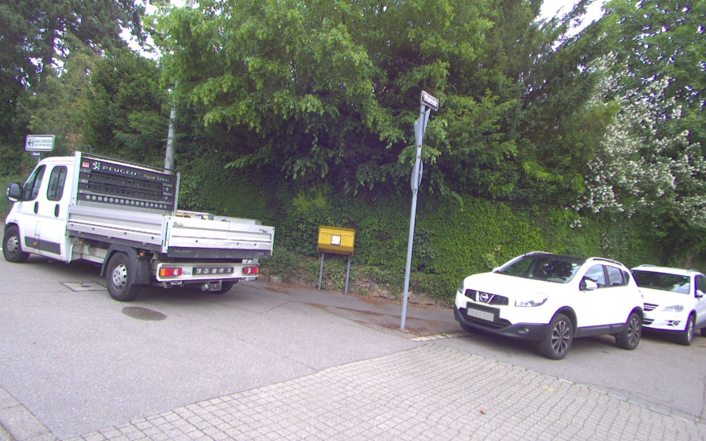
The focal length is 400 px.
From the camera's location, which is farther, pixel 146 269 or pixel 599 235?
pixel 599 235

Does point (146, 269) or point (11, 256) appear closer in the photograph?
point (146, 269)

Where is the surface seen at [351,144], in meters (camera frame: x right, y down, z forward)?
(-0.03, -1.64, 9.04)

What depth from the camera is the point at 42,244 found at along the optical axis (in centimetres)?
745

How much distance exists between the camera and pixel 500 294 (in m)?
6.13

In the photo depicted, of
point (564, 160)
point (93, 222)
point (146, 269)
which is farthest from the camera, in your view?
point (564, 160)

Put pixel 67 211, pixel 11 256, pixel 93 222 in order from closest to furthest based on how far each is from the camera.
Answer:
pixel 93 222 < pixel 67 211 < pixel 11 256

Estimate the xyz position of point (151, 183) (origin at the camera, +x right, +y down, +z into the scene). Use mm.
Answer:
(-4523, -804, 9107)

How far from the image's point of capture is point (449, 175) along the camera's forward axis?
9.46 metres

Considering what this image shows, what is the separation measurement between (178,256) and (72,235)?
9.22 ft

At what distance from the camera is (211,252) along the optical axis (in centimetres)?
613

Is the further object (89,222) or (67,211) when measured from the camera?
(67,211)

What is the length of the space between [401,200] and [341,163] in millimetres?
1708

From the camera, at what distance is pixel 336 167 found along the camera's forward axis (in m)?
9.42

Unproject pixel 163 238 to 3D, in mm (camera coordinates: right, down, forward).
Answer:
(-2586, 230, 5518)

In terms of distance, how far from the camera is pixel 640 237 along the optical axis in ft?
40.2

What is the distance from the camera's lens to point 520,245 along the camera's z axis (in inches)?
390

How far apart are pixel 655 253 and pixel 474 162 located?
369 inches

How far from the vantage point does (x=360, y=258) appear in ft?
31.8

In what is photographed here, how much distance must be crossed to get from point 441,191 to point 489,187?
1.40 meters

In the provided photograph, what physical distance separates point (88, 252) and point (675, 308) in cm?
1188

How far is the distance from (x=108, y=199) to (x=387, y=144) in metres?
5.77

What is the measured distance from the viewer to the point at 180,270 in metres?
5.89
